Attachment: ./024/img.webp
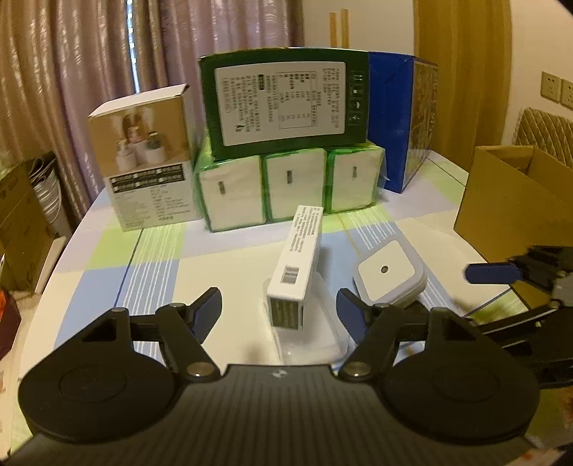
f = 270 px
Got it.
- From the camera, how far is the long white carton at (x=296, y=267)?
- I'd say 19.8 cm.
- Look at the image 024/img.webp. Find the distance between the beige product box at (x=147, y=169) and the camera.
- The camera is 31.6 cm from the beige product box at (x=147, y=169).
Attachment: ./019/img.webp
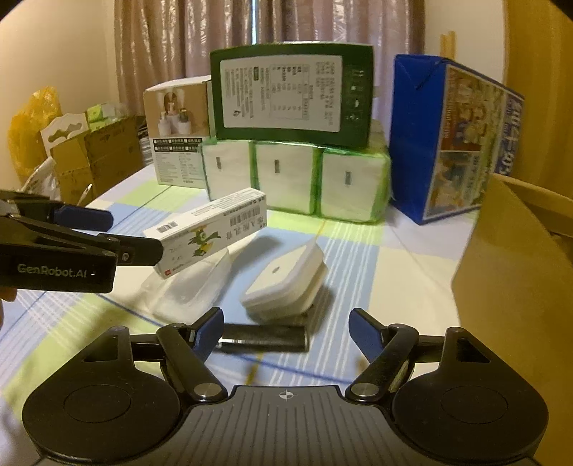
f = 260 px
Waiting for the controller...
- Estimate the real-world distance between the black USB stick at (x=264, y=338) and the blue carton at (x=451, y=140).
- Around 31.6 cm, point to point.
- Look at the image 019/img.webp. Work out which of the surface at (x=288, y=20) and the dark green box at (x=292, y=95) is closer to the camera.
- The dark green box at (x=292, y=95).
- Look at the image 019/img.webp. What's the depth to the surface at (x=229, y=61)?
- Approximately 26.8 cm.
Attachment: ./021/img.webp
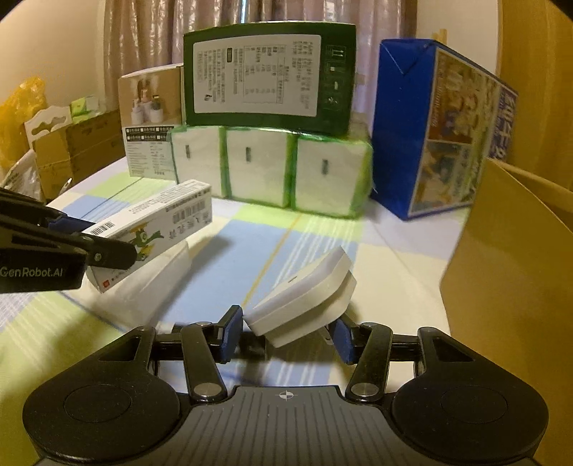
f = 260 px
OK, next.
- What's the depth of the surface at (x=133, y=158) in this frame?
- Approximately 38.7 cm.
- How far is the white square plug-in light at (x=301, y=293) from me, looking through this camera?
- The camera is 11.2 cm from the white square plug-in light at (x=301, y=293).
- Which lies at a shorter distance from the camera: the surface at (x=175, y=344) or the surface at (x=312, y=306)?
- The surface at (x=175, y=344) is the nearer one.
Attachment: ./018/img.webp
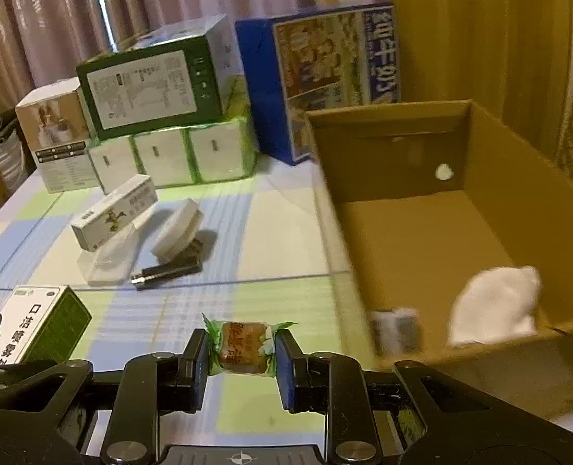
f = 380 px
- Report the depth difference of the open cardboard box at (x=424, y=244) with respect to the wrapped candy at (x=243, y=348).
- 29.8 cm behind.
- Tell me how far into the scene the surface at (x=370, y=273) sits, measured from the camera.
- About 40.2 cm from the camera.
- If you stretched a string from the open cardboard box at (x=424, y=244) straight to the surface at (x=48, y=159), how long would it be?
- Just about 61.1 cm.
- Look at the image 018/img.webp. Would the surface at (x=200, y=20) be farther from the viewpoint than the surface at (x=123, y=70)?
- yes
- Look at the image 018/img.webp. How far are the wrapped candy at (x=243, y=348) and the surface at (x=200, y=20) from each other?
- Close to 65.9 cm.
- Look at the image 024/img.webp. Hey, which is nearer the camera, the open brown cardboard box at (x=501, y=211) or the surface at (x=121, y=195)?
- Pretty sure it's the open brown cardboard box at (x=501, y=211).
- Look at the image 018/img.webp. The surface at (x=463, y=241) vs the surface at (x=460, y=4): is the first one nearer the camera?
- yes
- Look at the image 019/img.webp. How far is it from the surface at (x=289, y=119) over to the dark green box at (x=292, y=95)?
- Best guess: 3.1 cm.
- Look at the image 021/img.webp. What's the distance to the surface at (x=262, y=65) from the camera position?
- Close to 23.8 cm.
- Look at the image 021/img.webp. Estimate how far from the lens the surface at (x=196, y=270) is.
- Its depth is about 23.5 cm.
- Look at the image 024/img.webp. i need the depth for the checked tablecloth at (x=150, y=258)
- About 31.4 cm.
